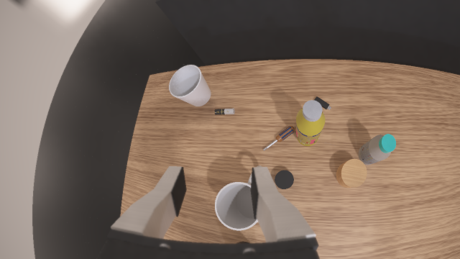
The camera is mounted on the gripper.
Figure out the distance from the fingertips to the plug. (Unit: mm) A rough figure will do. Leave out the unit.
352

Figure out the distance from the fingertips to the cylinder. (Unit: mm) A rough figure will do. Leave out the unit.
289

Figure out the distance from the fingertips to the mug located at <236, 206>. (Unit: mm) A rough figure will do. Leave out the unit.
287

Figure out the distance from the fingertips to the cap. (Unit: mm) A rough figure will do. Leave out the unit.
261

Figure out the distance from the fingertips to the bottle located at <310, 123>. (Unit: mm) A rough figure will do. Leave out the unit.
203

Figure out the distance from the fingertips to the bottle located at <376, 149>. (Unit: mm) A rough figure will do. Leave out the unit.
288

